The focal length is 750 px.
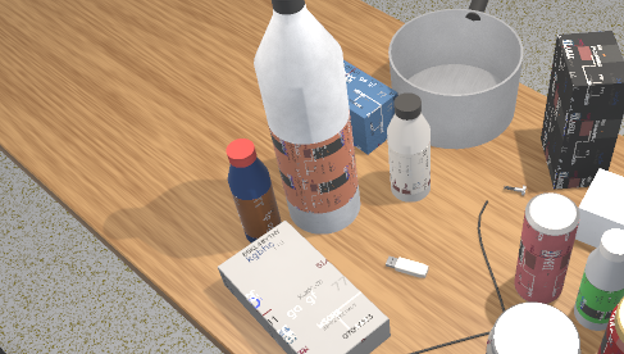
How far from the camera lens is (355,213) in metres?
0.90

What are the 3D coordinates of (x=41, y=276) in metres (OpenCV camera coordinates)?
(-0.677, 0.252, 1.964)

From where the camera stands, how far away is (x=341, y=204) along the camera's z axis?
865 mm

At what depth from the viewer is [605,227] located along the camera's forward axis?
2.625 ft

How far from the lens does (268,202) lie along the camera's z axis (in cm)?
84.8

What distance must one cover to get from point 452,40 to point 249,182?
39.1cm

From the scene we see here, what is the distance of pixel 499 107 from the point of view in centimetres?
92.0

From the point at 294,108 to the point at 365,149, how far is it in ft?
0.79

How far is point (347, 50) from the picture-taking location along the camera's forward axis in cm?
111.3

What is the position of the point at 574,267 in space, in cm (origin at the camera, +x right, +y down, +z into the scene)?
(29.6, 10.2, 81.9)

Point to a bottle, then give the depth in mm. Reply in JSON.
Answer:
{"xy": [409, 149], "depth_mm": 841}

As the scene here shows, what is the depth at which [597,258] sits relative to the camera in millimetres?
699

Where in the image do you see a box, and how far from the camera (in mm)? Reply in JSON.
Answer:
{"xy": [615, 208], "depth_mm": 795}

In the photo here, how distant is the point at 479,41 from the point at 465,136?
0.16m

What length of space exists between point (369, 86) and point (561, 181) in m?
0.27

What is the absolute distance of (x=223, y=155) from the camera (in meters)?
1.00
